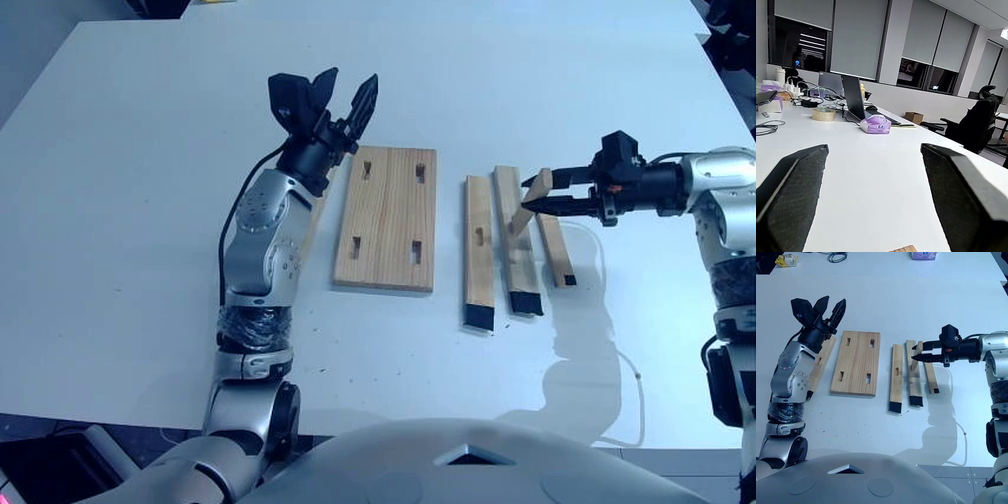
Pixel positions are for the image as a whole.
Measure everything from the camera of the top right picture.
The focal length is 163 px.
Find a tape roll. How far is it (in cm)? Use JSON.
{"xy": [822, 113], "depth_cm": 77.1}
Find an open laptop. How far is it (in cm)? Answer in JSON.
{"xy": [852, 97], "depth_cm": 94.3}
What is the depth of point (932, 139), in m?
0.78
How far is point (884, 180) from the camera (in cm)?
38.8
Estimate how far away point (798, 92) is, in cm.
123.0
